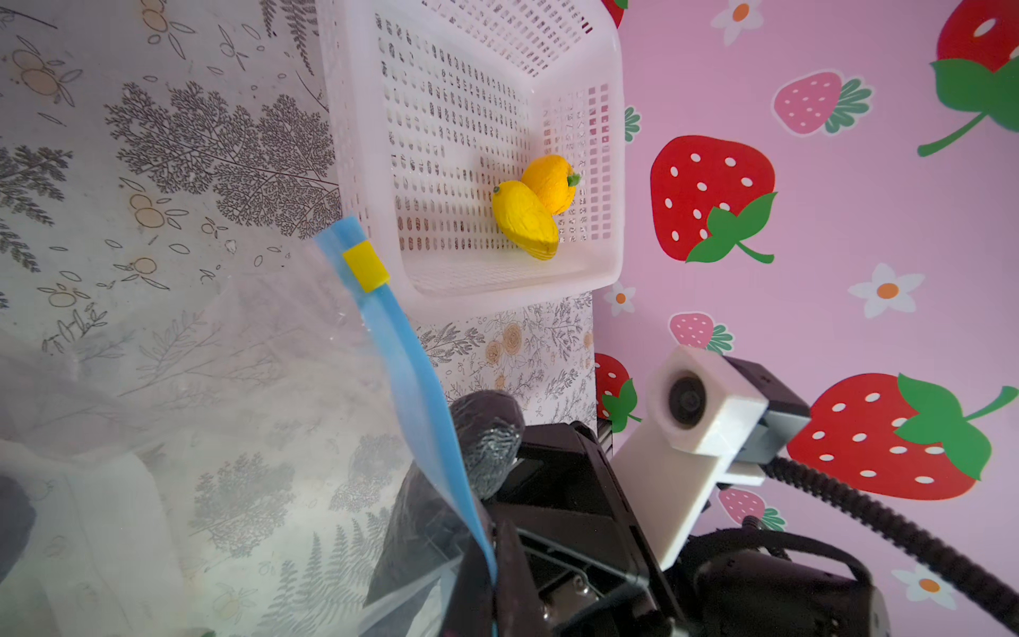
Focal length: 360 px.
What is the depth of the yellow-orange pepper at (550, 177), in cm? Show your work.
Actual size ~ 6.2 cm
Opposite edges: (535, 160), (571, 203)
Size in the image = sqrt((571 - 535)**2 + (203 - 160)**2) = 56 px
Depth = focal length * actual size / size in the image = 360 * 6.2 / 56 = 39.9 cm
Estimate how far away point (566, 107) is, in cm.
44.1
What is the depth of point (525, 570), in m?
0.074
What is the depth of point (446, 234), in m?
0.351
